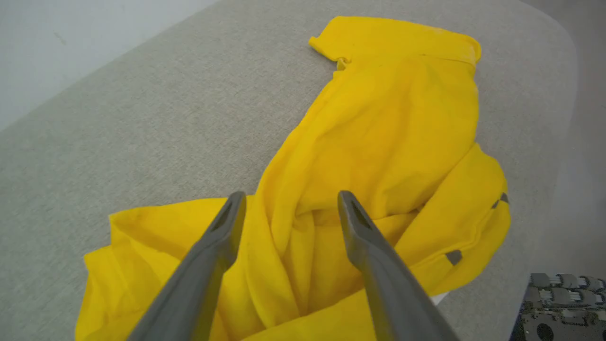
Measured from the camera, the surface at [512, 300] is fifteen centimetres away.
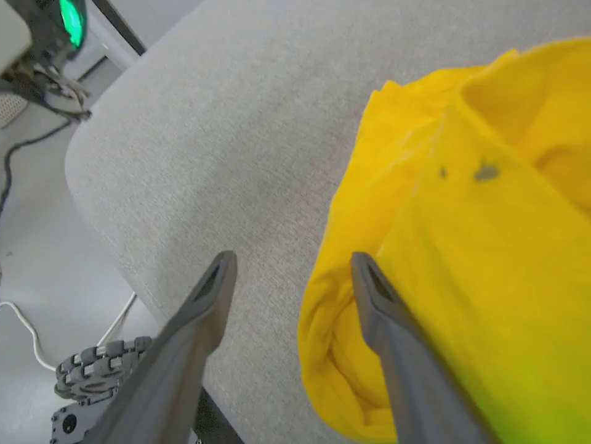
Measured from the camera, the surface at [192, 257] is twenty-one centimetres away.
